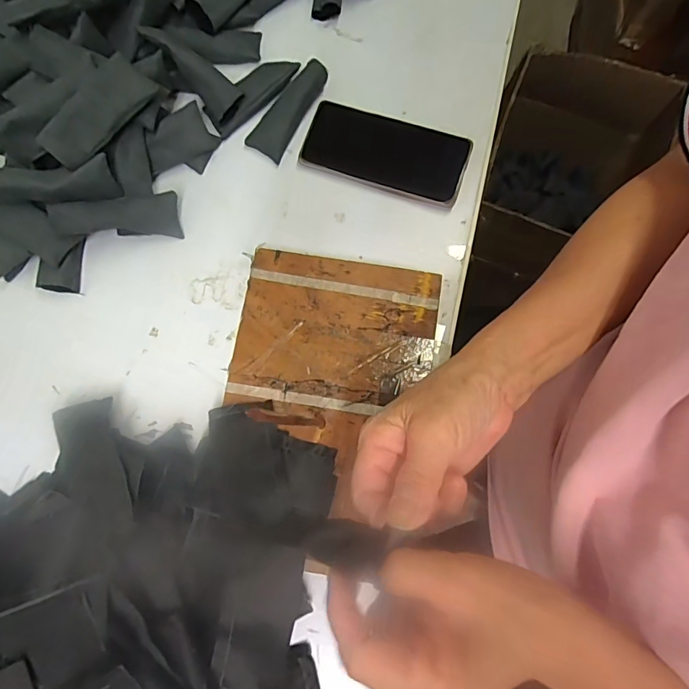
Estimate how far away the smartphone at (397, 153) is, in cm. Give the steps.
Edge pixels: (307, 132), (462, 175)
Physical size across the line of sight ≈ 15.9 cm
Size in pixels = √((462 − 307)² + (175 − 132)²) = 161 px
Focal length ≈ 440 px
Distance from the camera = focal length × physical size ÷ size in pixels = 440 × 15.9 ÷ 161 = 43.5 cm
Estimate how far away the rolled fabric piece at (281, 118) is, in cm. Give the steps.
Edge pixels: (318, 62), (261, 153)
Physical size across the line of sight ≈ 10.9 cm
Size in pixels = √((318 − 261)² + (153 − 62)²) = 107 px
Distance from the camera = focal length × physical size ÷ size in pixels = 440 × 10.9 ÷ 107 = 44.8 cm
